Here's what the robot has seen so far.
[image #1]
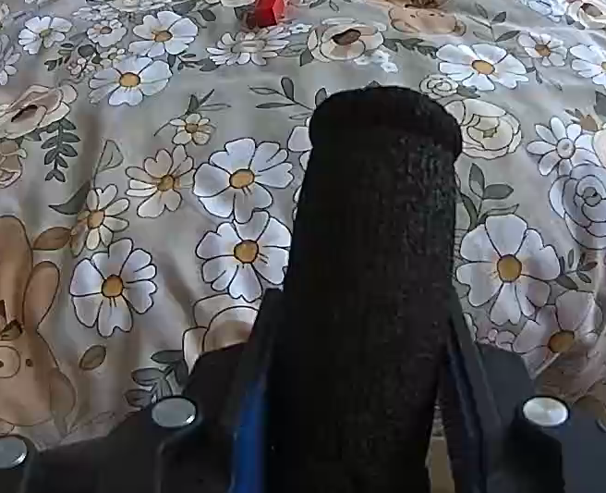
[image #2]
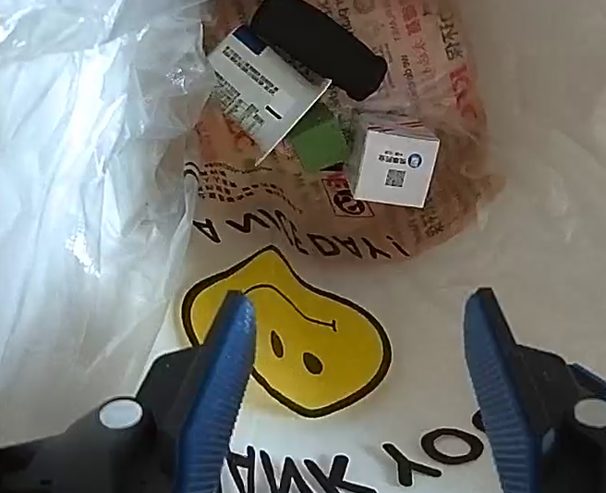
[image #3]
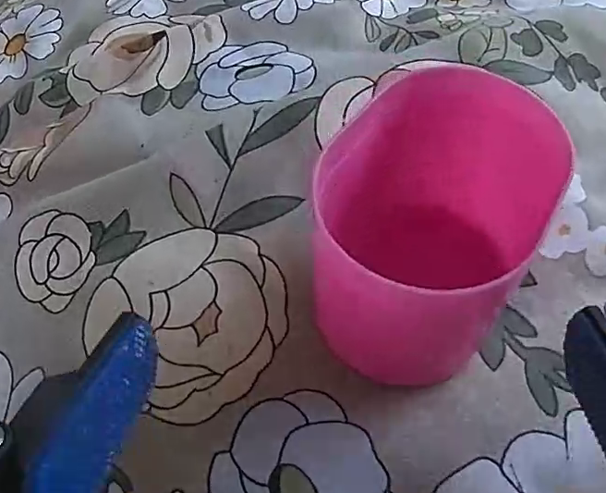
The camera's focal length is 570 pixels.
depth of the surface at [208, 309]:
16.6 centimeters
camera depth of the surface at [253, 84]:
23.0 centimeters
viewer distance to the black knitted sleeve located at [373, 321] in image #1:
9.5 centimeters
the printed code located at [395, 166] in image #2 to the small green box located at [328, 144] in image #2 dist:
4.4 centimeters
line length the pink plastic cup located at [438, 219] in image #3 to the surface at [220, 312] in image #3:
6.9 centimeters
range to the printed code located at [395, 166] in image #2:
32.4 centimeters
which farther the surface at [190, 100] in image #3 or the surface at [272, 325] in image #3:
The surface at [190, 100] in image #3
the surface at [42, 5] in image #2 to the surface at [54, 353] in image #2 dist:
7.8 centimeters
